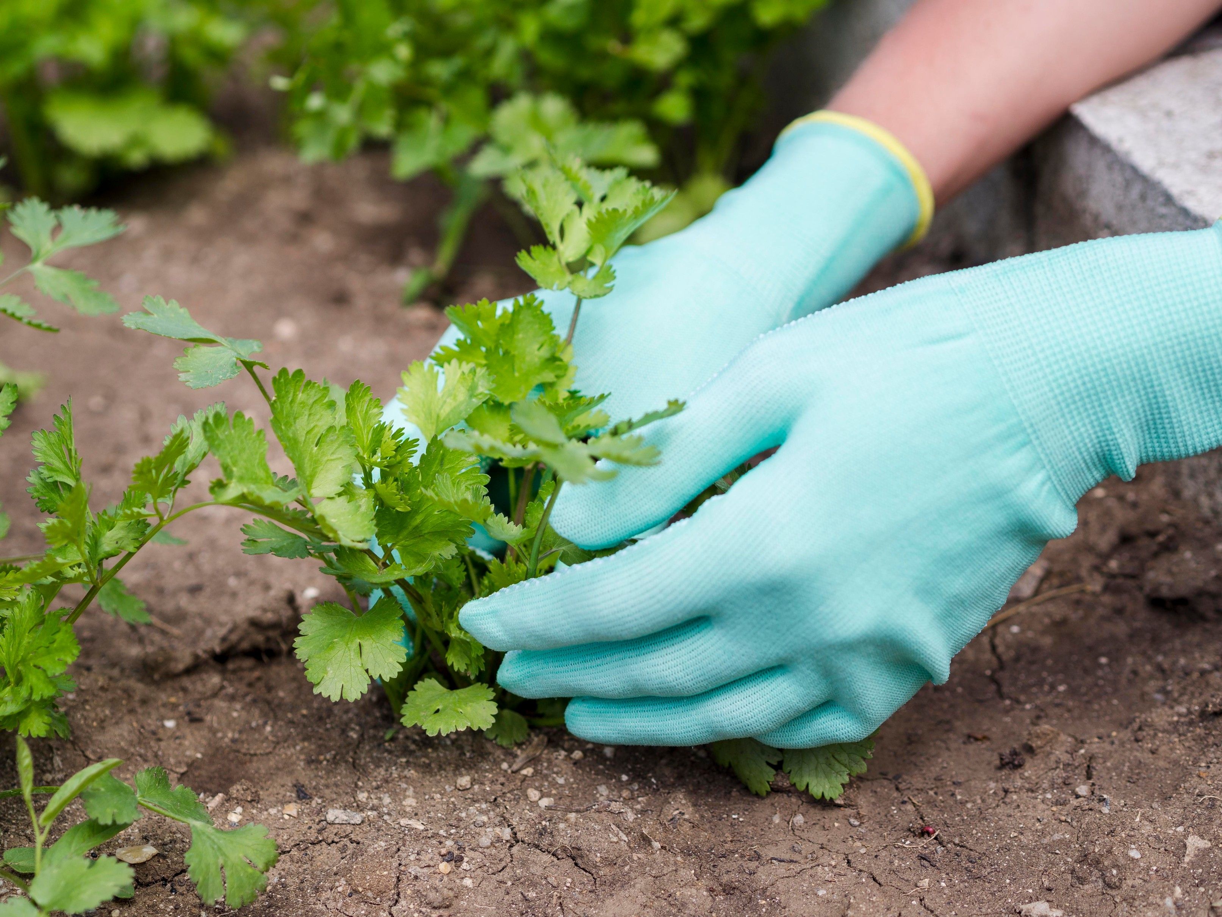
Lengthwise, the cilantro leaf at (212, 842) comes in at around 43 millimeters.
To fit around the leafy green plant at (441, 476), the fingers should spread 151 millimeters.
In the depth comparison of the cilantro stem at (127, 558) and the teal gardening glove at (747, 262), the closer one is the cilantro stem.
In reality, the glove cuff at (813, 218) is 68 millimeters wide.
